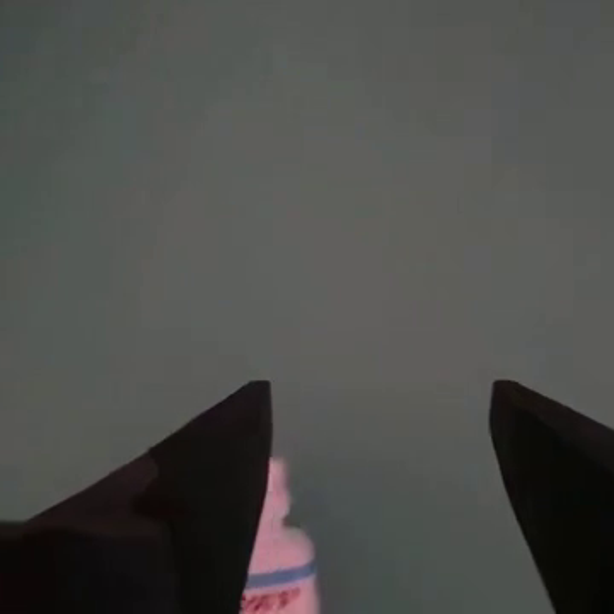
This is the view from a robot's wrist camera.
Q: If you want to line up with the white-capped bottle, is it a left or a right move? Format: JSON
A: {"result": "left"}
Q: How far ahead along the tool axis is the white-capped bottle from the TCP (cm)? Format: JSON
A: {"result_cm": 1.4}
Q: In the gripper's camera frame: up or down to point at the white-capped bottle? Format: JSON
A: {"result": "down"}
